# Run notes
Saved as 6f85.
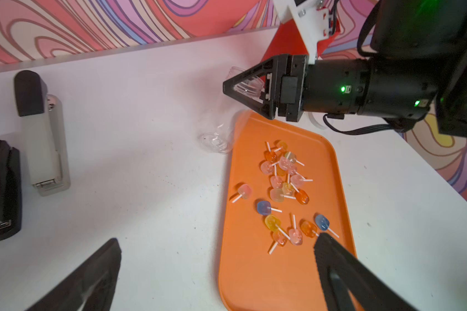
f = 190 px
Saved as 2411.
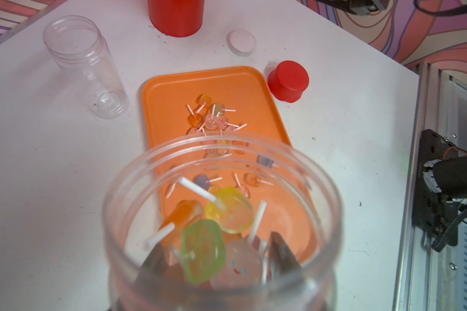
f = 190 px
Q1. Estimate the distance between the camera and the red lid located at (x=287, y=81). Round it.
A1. about 33 centimetres

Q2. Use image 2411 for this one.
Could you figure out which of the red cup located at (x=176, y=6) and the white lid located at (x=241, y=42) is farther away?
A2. the white lid

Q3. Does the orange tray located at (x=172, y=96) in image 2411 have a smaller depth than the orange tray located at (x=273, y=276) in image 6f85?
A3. no

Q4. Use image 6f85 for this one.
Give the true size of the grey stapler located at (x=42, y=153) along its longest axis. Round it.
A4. about 15 centimetres

